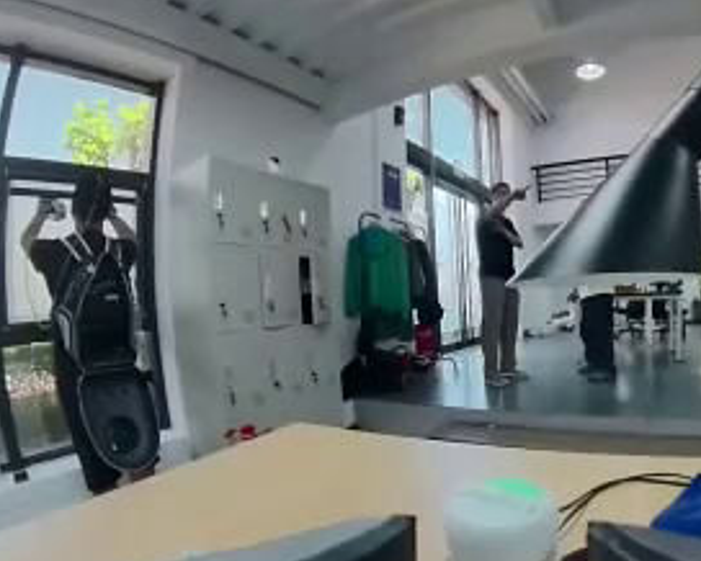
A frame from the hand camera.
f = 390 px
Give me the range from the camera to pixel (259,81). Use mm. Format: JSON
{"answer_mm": 2790}
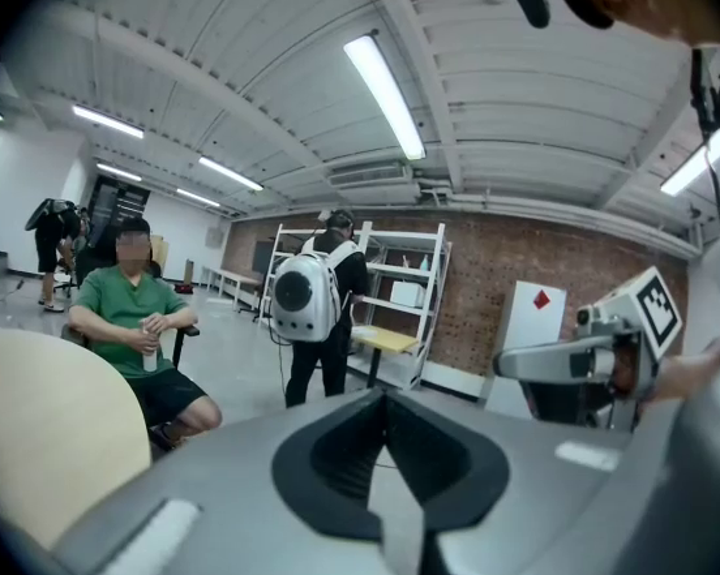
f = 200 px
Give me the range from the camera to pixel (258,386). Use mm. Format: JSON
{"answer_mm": 1627}
